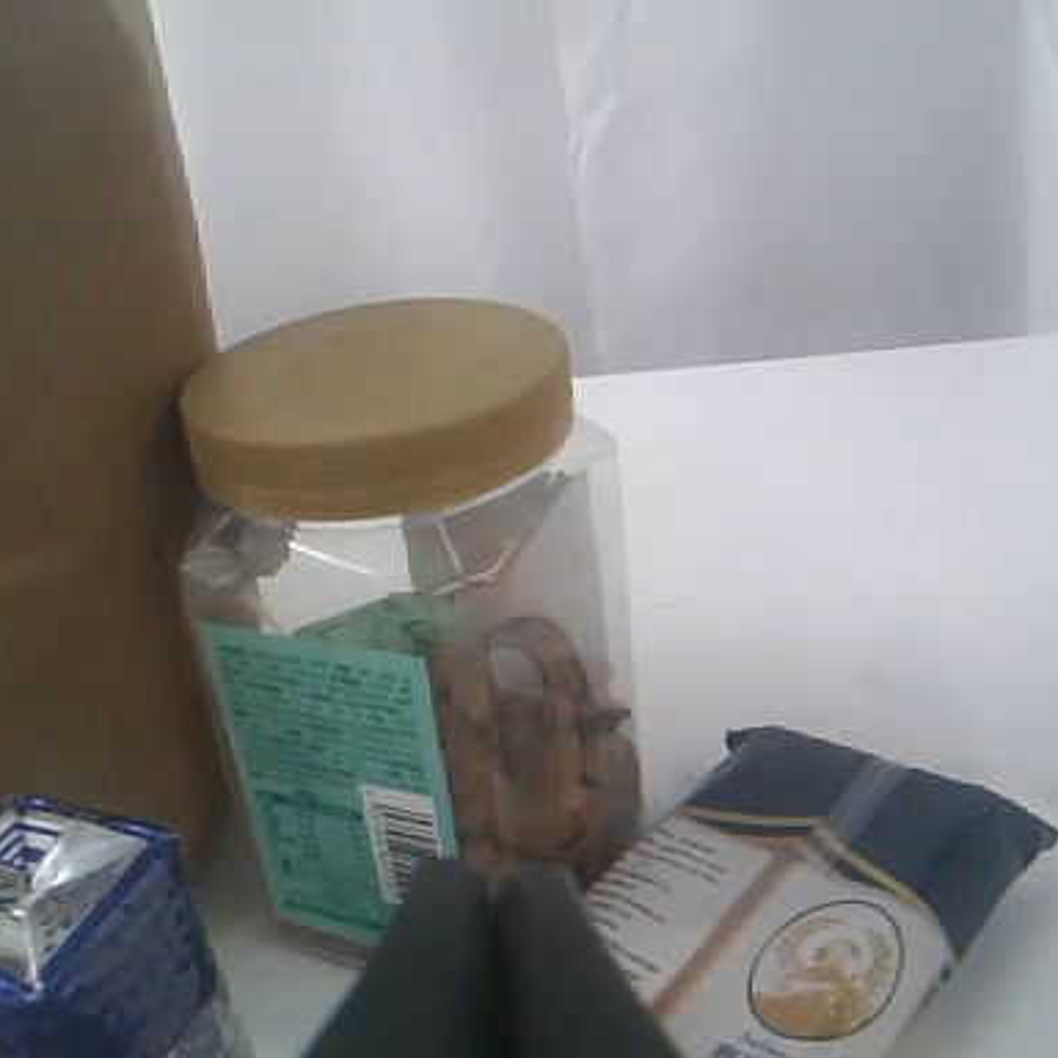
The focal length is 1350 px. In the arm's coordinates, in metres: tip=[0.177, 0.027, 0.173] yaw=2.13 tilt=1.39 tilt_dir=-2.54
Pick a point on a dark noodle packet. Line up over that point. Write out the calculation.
Dark noodle packet: at (814, 921)
Spot straight below the gripper: below the picture
Gap right in the picture ≈ 0.052 m
Gap up in the picture ≈ 0.167 m
Picture right, in the arm's axes = (cos(yaw), sin(yaw)) = (cos(2.13), sin(2.13)) = (-0.531, 0.848)
Picture up, in the arm's axes = (-sin(yaw), cos(yaw)) = (-0.848, -0.531)
Move = gap right * picture right + gap up * picture up = 0.052 * (-0.531, 0.848) + 0.167 * (-0.848, -0.531) = (-0.169, -0.045) m
Target = tip + move = (0.177, 0.027) + (-0.169, -0.045) = (0.008, -0.018) m
Distance to move = sqrt((-0.169)^2 + (-0.045)^2) = 0.175 m
Already lined up (within 0.02 m)? 0.175 >= 0.02, so no
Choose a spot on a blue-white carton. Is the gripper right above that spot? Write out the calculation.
Blue-white carton: at (56, 1009)
Spot straight below the gripper: below the picture
Gap right in the picture ≈ -0.099 m
Gap up in the picture ≈ 0.094 m
Picture right, in the arm's axes = (cos(yaw), sin(yaw)) = (cos(2.13), sin(2.13)) = (-0.531, 0.848)
Picture up, in the arm's axes = (-sin(yaw), cos(yaw)) = (-0.848, -0.531)
Move = gap right * picture right + gap up * picture up = -0.099 * (-0.531, 0.848) + 0.094 * (-0.848, -0.531) = (-0.027, -0.134) m
Target = tip + move = (0.177, 0.027) + (-0.027, -0.134) = (0.150, -0.107) m
Distance to move = sqrt((-0.027)^2 + (-0.134)^2) = 0.137 m
Lined up (within 0.02 m)? 0.137 >= 0.02, so no
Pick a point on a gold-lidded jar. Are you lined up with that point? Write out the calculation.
Gold-lidded jar: at (400, 624)
Spot straight below the gripper: below the picture
Gap right in the picture ≈ -0.036 m
Gap up in the picture ≈ 0.186 m
Picture right, in the arm's axes = (cos(yaw), sin(yaw)) = (cos(2.13), sin(2.13)) = (-0.531, 0.848)
Picture up, in the arm's axes = (-sin(yaw), cos(yaw)) = (-0.848, -0.531)
Move = gap right * picture right + gap up * picture up = -0.036 * (-0.531, 0.848) + 0.186 * (-0.848, -0.531) = (-0.139, -0.129) m
Target = tip + move = (0.177, 0.027) + (-0.139, -0.129) = (0.038, -0.102) m
Distance to move = sqrt((-0.139)^2 + (-0.129)^2) = 0.190 m
Lined up (within 0.02 m)? 0.190 >= 0.02, so no
